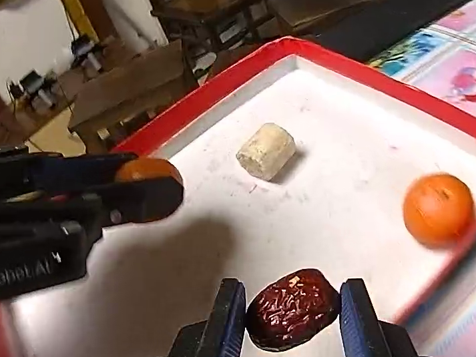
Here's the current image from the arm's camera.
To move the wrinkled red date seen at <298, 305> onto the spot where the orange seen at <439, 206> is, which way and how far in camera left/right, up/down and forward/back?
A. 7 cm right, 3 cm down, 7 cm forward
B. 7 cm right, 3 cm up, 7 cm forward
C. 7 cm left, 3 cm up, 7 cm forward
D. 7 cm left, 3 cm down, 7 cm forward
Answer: B
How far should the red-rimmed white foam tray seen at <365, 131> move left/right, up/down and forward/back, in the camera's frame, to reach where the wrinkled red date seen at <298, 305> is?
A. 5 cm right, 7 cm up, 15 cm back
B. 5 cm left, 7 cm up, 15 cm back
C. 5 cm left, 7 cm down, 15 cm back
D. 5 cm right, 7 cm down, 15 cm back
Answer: C
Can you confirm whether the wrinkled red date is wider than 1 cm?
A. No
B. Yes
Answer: B
